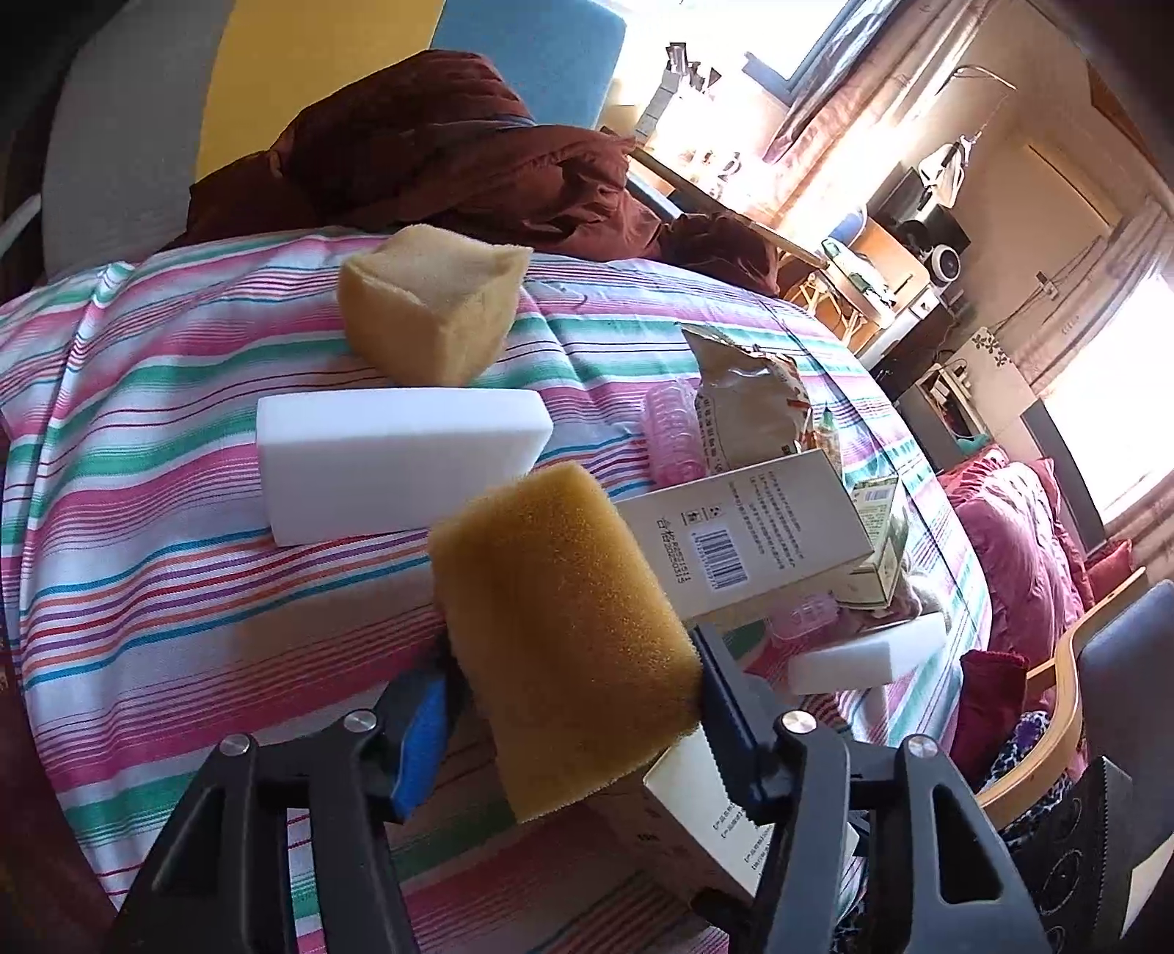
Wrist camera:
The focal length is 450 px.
- If I drag the barcode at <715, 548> straight toward the white rectangular foam block at <360, 461>, which way does it move in the image, right or left?
- left
- Which of the barcode or the squishy yellow sponge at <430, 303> does not have the other one to its left, from the camera's view?
- the squishy yellow sponge
- Which side of centre, right or left, is the only one the white rectangular foam block at <360, 461> is present in?
- left
- Would the camera flash's light be stronger by the time it reached the yellow sponge wedge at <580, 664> than at the barcode?
- yes
- Which of the yellow sponge wedge or the barcode could the wrist camera touch with a longer straight move?
- the barcode
